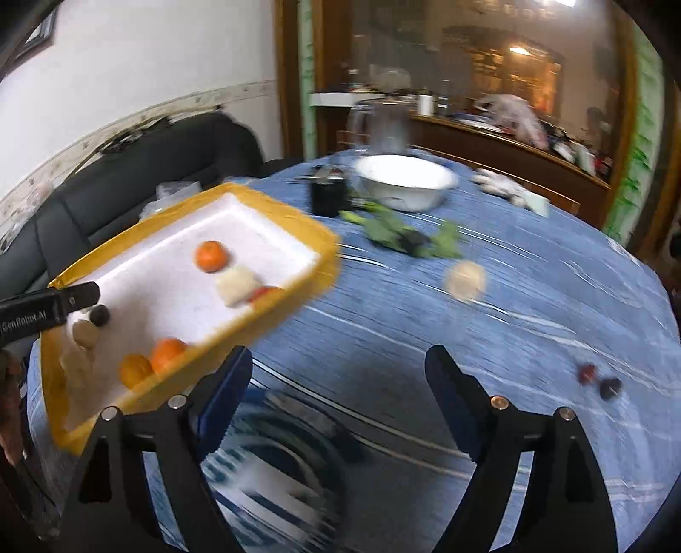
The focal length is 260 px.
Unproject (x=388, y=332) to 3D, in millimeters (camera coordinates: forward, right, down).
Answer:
(211, 42, 43)

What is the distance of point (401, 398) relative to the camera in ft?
0.552

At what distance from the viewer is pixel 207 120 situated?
86.6 centimetres

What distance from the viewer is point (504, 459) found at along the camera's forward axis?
45 millimetres

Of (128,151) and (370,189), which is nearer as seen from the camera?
(370,189)

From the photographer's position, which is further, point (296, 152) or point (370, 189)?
point (296, 152)

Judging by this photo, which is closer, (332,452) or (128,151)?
(332,452)

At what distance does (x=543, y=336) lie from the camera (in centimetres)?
19.4

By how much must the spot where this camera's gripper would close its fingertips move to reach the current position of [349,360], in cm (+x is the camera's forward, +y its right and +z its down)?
(6.4, 0.8, 2.4)

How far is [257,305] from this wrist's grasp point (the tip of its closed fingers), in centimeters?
7.9

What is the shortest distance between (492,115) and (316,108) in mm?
747

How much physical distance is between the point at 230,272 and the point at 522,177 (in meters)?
0.858

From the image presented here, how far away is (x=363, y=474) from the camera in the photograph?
13.0cm

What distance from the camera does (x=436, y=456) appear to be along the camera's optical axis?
0.135 meters

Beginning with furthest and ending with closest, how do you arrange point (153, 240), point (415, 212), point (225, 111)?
1. point (225, 111)
2. point (415, 212)
3. point (153, 240)

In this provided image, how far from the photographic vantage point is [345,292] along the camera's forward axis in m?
0.246

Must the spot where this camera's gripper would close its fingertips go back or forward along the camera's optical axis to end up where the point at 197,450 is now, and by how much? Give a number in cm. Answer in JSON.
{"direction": "back", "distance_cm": 7.3}

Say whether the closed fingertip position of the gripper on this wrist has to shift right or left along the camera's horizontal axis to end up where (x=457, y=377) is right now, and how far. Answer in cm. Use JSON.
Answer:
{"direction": "right", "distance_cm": 4.2}

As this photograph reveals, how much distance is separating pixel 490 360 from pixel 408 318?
8.1cm

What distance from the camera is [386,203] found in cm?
33.6

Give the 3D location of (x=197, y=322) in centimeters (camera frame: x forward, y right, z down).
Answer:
(21.4, -12.7, 3.8)

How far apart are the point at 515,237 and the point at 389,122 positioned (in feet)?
0.943

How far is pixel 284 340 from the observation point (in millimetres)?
207

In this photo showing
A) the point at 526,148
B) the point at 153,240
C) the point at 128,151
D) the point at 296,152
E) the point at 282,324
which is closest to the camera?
the point at 282,324

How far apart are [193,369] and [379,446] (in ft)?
0.444

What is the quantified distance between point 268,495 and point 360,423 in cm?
7.9

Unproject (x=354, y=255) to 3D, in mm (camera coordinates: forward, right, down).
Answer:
(283, 19, -28)
